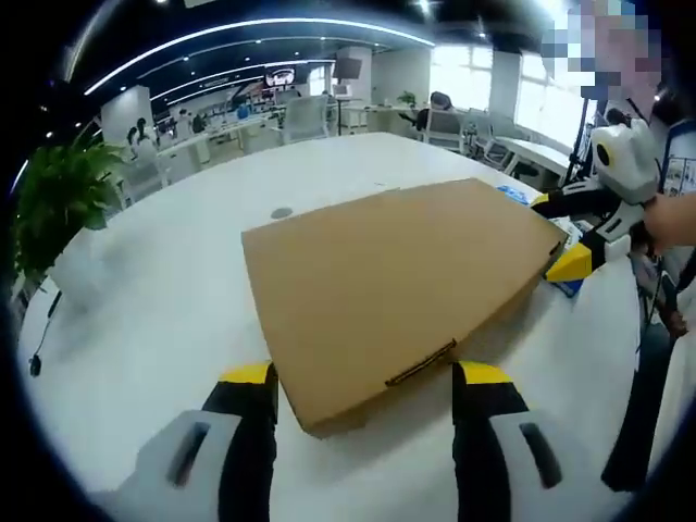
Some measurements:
Distance between pixel (442, 437) and pixel (194, 275) please
(Unit: centimetres)
=> Approx. 34.4 centimetres.
What's the camera's distance to pixel (422, 269), in centimetres?
=> Approx. 13.9 centimetres.
How far is pixel (276, 137) from me, looking through this camera, in centimetres?
=> Approx. 208.6 centimetres.
Quick one: depth of pixel (356, 126), in centimetres?
=> Approx. 349.5 centimetres.
Say the depth of pixel (442, 437). (Unit: centimetres)
=> Approx. 13.2 centimetres.
